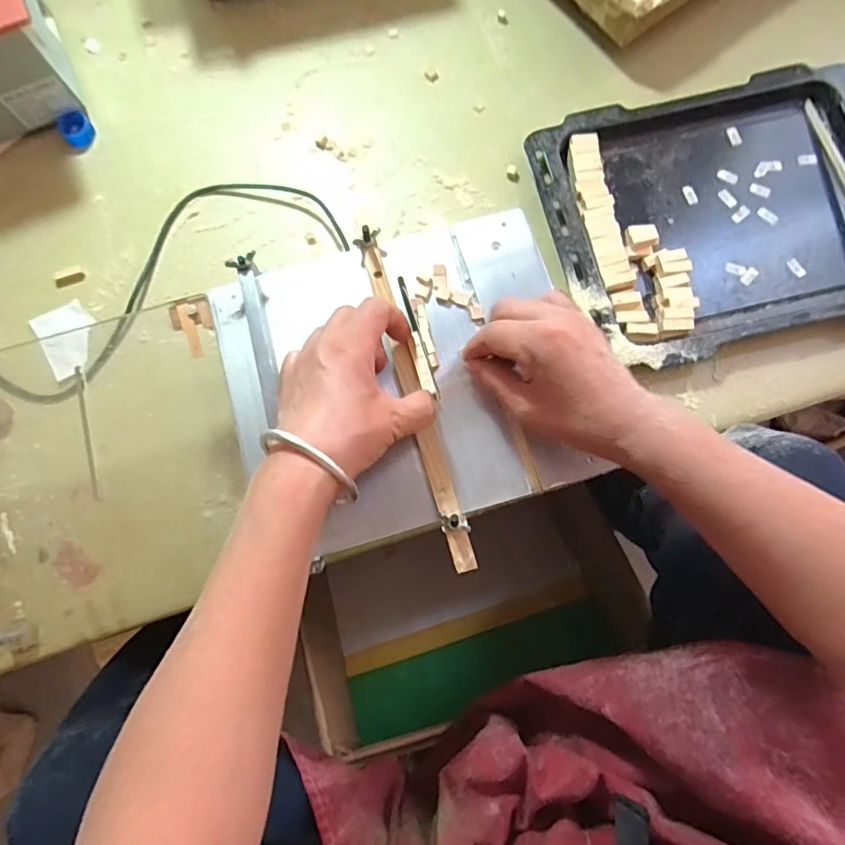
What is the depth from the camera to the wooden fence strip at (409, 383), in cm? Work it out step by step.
Edges: (368, 227), (472, 571)
True size across the view: about 26.9 cm
Size in pixels = sqrt((472 - 368)^2 + (571 - 227)^2) = 359 px
Focal length: about 520 px
Depth = focal length * true size / size in pixels = 520 * 26.9 / 359 = 39.0 cm
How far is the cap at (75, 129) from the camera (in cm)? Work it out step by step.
Edges: (62, 113), (87, 150)
True size across the view: about 4.7 cm
Size in pixels = sqrt((87 - 62)^2 + (150 - 113)^2) = 45 px
Depth = focal length * true size / size in pixels = 520 * 4.7 / 45 = 54.3 cm
